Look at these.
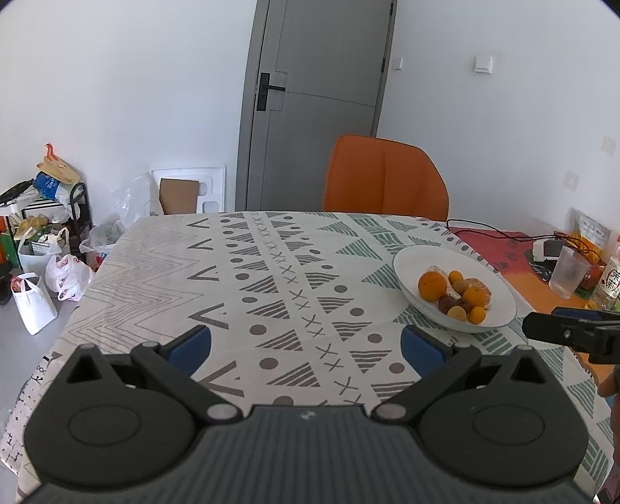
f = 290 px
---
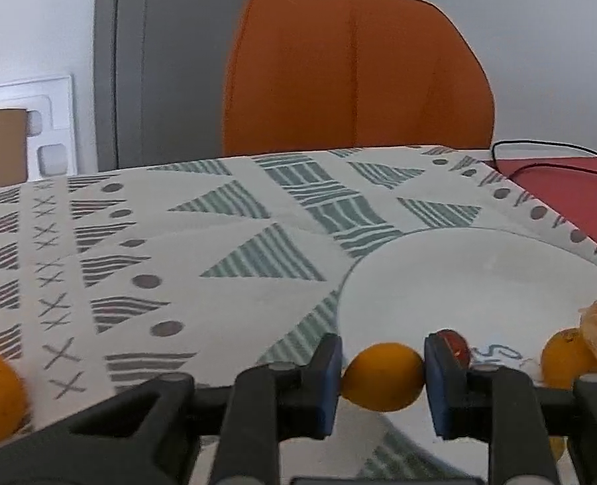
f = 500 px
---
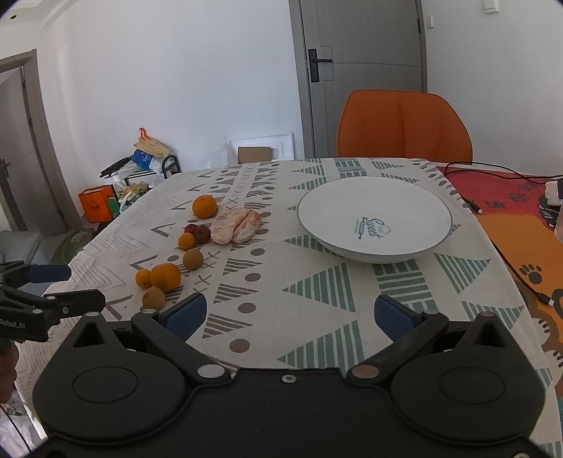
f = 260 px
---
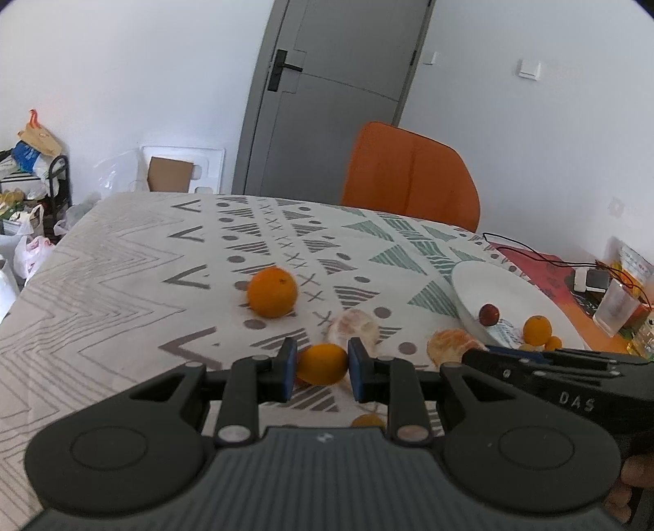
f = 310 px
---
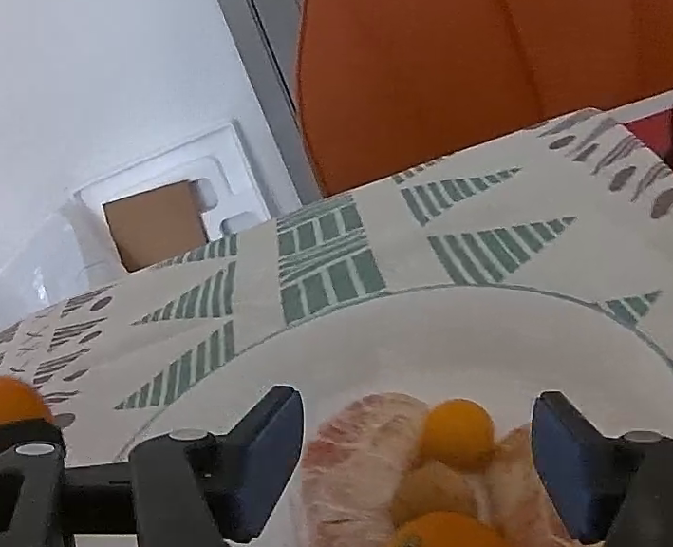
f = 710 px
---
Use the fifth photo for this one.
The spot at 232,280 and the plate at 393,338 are 18.5 cm apart.
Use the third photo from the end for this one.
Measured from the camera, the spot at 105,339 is 6.0 cm away.
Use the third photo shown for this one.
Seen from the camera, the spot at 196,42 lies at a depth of 139.2 cm.
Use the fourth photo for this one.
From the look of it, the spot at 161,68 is 108.2 cm from the camera.
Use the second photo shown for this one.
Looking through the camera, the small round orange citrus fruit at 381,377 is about 13.2 cm away.
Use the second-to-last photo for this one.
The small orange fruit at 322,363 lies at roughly 13.3 cm from the camera.
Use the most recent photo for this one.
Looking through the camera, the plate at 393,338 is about 27.0 cm away.
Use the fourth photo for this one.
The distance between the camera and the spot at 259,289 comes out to 23.2 cm.
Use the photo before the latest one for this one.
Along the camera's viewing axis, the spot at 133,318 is 19.7 cm out.
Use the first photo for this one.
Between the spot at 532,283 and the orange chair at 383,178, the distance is 58.4 cm.
